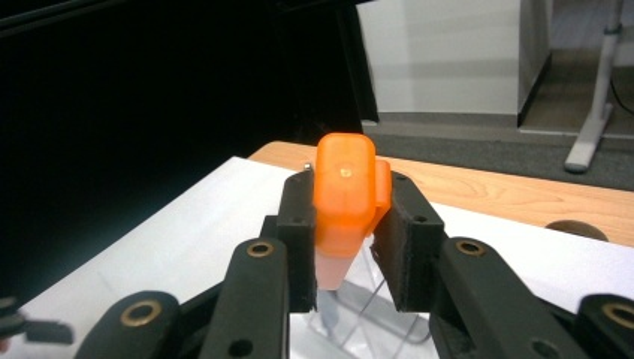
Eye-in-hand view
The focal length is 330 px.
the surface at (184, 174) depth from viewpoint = 124.2 cm.
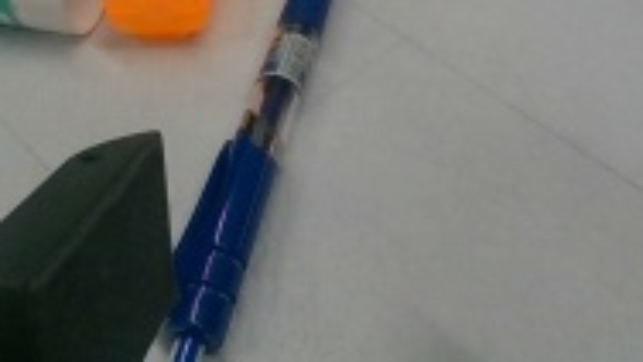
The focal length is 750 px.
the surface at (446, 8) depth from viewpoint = 20.6 cm.
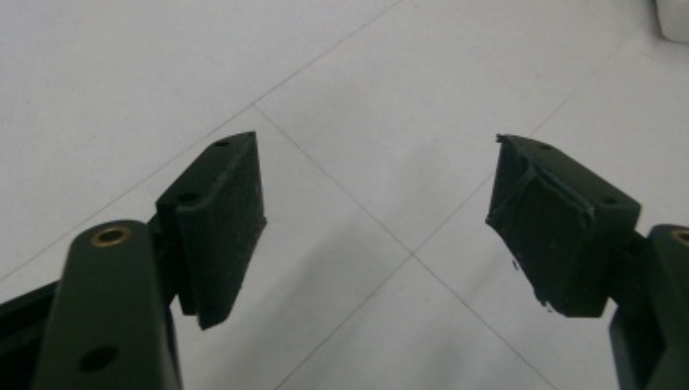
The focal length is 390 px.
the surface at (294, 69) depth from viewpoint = 17.7 cm.
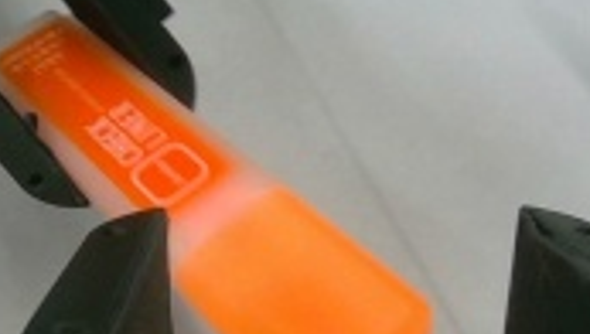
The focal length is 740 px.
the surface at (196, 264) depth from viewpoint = 12.4 cm.
